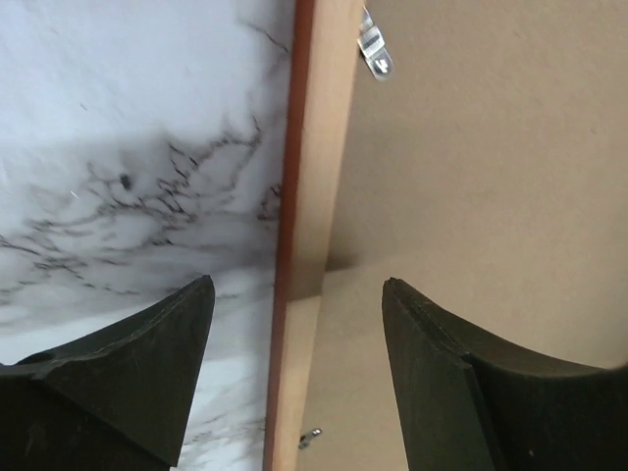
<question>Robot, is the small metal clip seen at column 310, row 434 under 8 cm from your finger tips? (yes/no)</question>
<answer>no</answer>
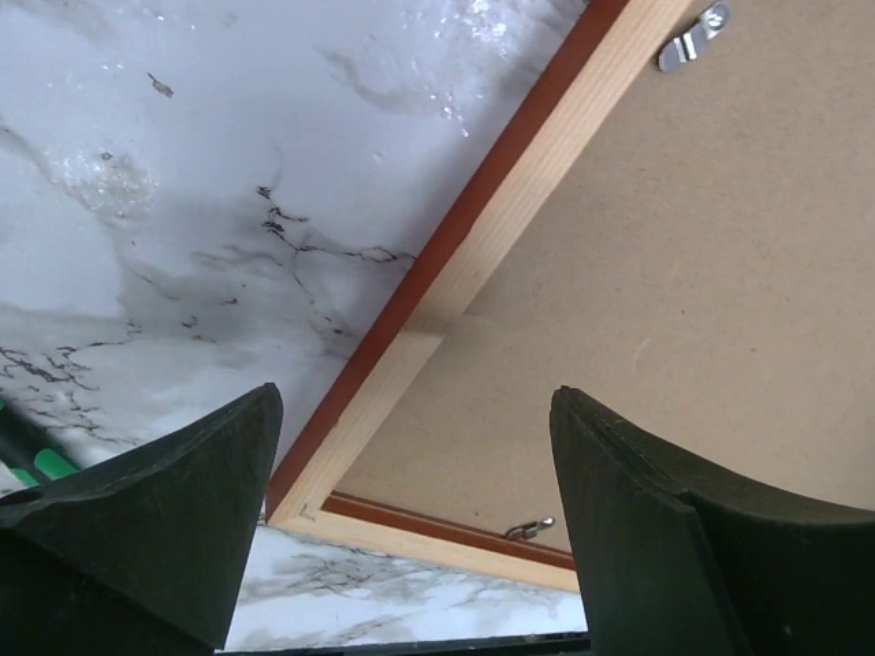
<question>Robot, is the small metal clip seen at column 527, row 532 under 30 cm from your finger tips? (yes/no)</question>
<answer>yes</answer>
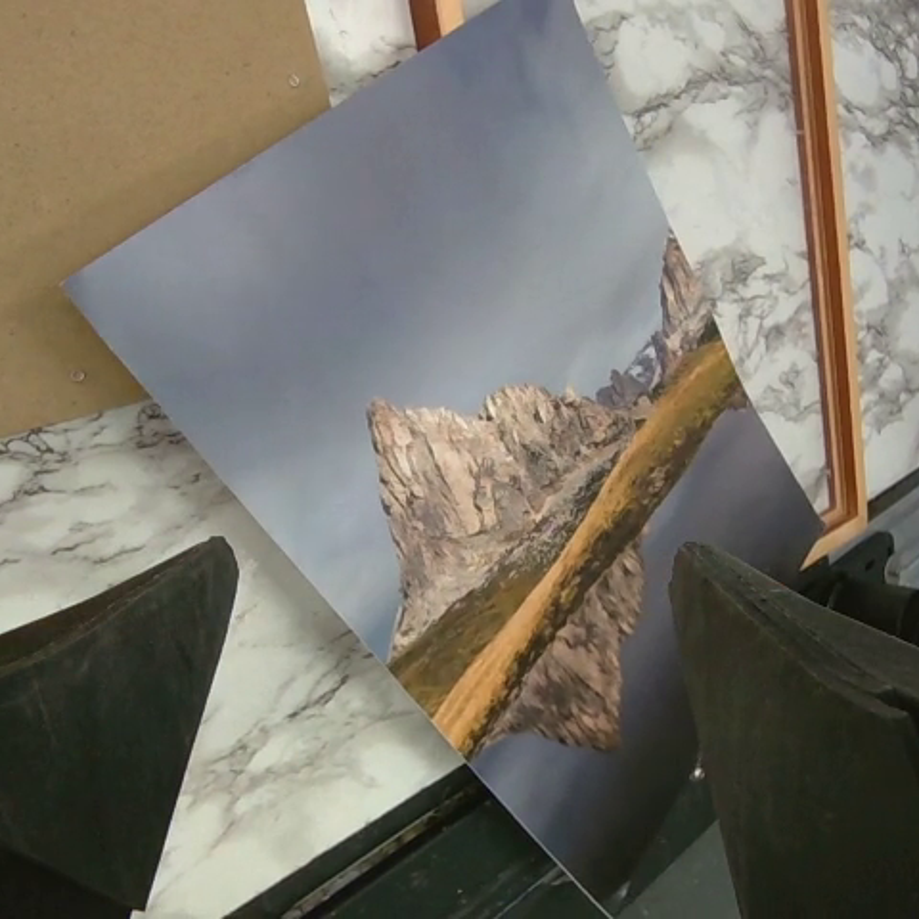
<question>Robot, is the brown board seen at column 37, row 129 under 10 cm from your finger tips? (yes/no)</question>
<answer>no</answer>
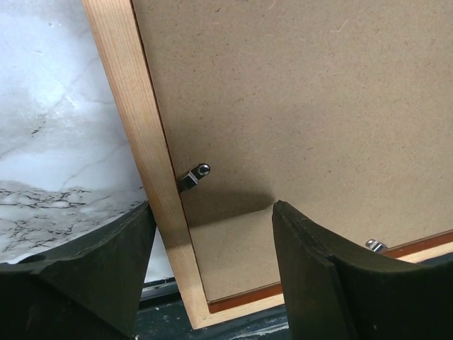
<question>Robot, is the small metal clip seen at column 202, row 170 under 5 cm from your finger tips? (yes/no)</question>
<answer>yes</answer>
